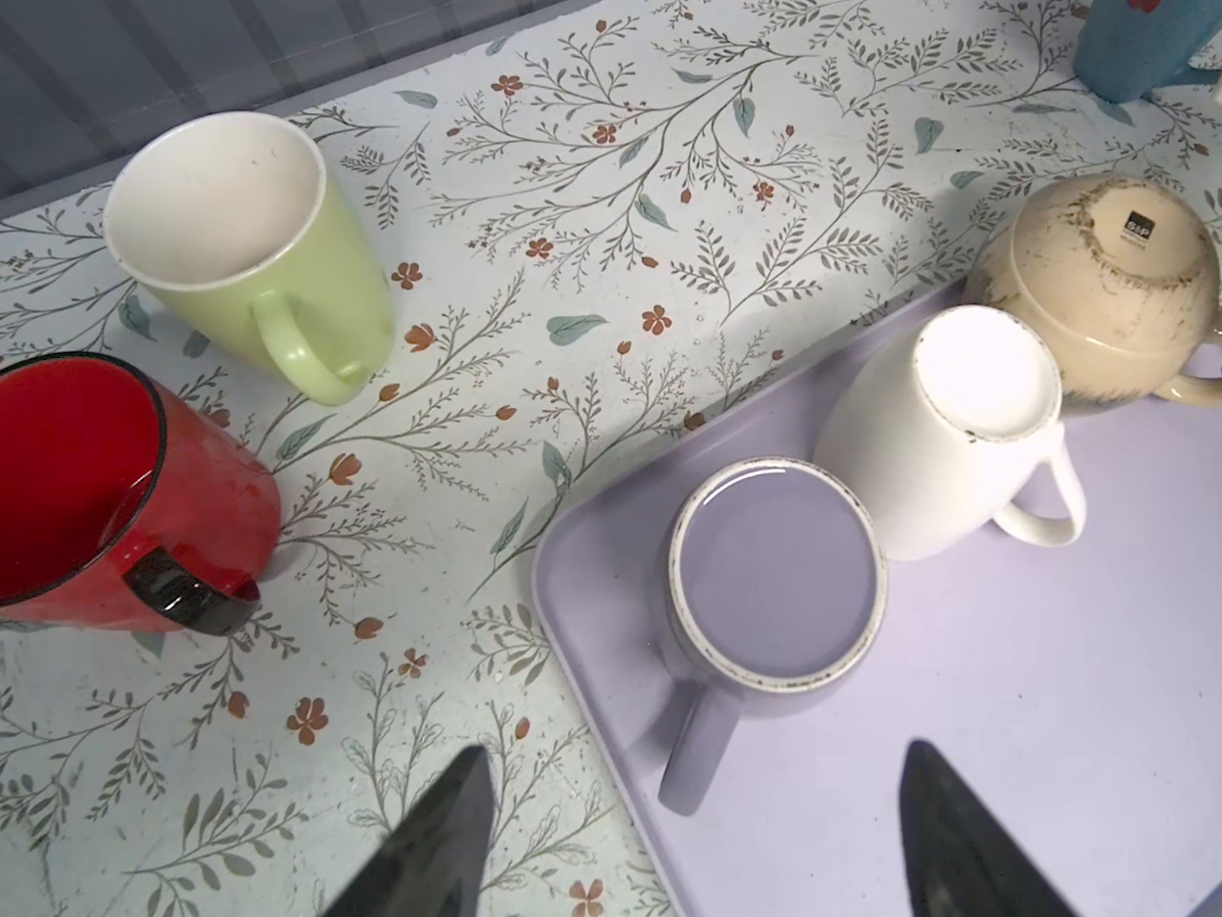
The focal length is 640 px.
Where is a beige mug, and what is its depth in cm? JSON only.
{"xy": [1103, 264], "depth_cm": 26.4}
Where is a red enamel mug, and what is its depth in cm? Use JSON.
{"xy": [81, 506], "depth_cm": 27.7}
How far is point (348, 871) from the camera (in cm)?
25.2
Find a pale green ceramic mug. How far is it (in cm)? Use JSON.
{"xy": [233, 229], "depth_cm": 29.5}
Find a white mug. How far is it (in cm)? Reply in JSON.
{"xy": [944, 427], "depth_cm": 21.9}
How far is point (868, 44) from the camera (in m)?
0.444
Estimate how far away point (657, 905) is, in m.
0.251
